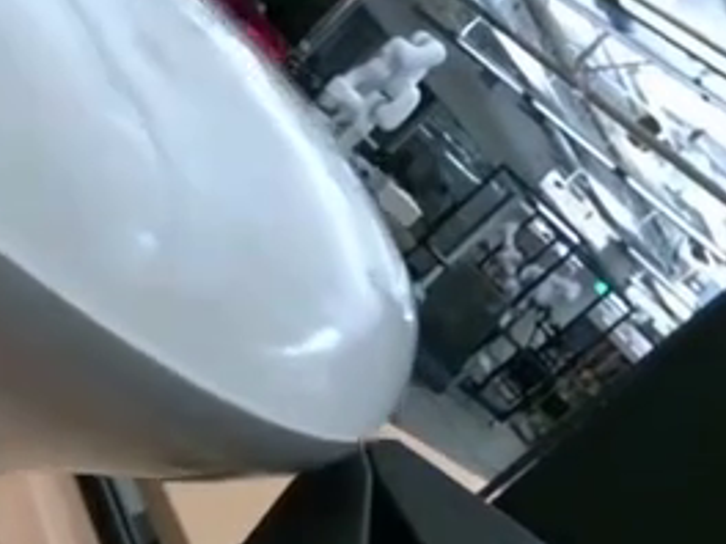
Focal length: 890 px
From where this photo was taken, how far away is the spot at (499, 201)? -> 538.3 cm
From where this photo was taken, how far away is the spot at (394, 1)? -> 521.8 cm
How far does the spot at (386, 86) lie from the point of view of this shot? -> 332.6 cm
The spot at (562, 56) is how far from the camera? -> 534.4 cm
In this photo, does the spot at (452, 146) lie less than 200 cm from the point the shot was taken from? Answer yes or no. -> no
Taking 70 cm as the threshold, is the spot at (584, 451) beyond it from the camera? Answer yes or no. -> yes
